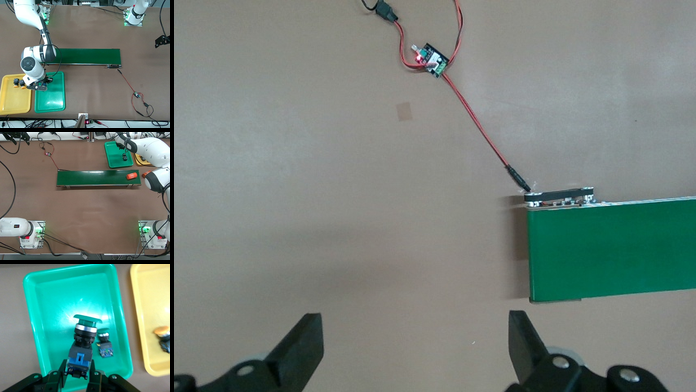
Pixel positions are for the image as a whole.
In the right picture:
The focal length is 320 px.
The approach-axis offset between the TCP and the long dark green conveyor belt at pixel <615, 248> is 33 centimeters.
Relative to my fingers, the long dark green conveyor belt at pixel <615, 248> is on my right.
